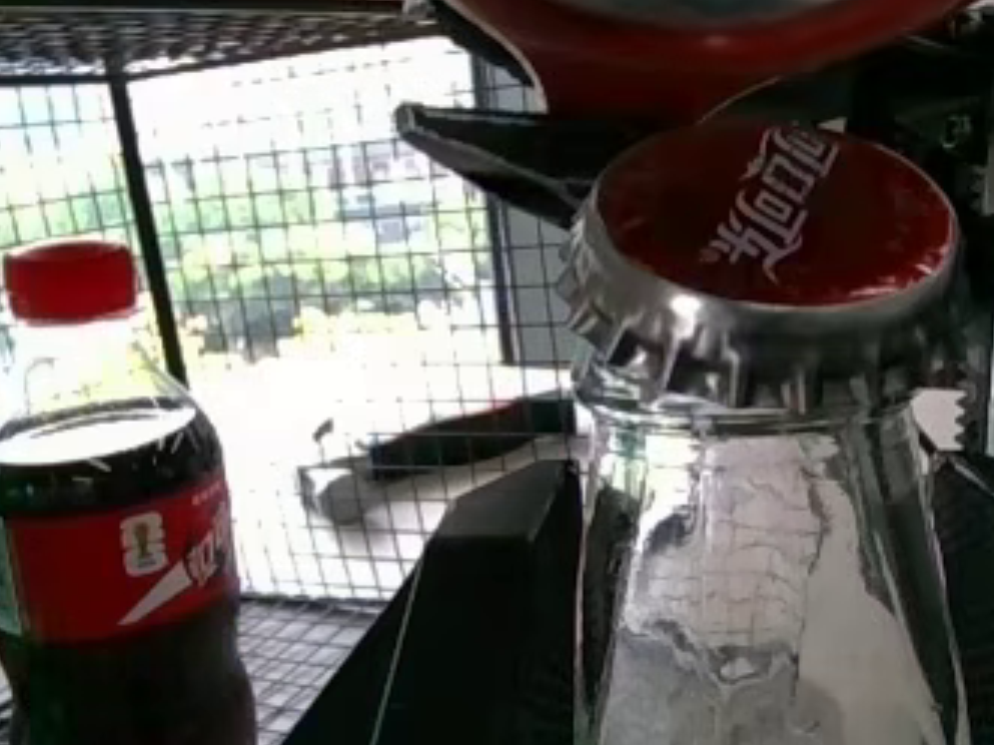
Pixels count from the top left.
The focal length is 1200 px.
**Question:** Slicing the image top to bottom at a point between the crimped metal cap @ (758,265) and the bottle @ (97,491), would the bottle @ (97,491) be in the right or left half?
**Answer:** left

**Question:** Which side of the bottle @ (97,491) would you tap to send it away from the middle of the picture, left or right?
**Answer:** right

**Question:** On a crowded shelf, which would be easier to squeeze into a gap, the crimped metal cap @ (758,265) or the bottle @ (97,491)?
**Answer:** the crimped metal cap

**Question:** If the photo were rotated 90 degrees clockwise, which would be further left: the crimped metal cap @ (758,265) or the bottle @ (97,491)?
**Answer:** the bottle

